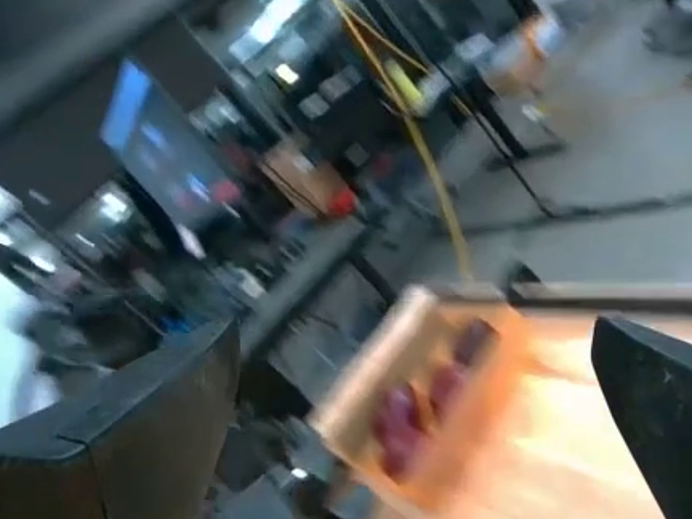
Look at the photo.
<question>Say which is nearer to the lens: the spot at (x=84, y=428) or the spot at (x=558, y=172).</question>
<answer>the spot at (x=84, y=428)</answer>
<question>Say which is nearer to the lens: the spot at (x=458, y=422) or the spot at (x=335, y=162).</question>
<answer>the spot at (x=458, y=422)</answer>
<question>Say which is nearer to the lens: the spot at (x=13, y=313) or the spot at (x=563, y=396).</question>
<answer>the spot at (x=563, y=396)</answer>
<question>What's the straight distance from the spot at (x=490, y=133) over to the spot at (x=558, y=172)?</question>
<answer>2.0 feet</answer>
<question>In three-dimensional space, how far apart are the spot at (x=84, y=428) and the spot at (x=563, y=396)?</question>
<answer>1.9 feet</answer>
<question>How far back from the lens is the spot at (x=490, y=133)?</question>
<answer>11.4 feet</answer>
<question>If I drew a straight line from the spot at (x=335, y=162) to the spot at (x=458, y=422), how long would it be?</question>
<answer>7.1 feet</answer>
